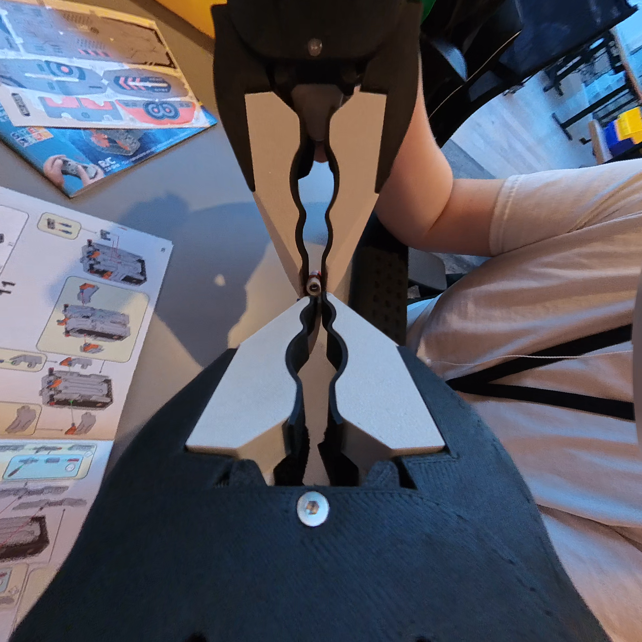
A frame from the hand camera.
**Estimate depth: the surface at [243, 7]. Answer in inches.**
4.3 in.

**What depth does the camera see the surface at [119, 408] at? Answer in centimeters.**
21.8 cm.

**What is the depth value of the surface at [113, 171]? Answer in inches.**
10.0 in.

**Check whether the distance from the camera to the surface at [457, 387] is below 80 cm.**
Yes.

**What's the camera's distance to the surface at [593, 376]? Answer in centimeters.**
26.2 cm.

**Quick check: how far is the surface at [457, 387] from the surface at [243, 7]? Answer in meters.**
0.380 m.

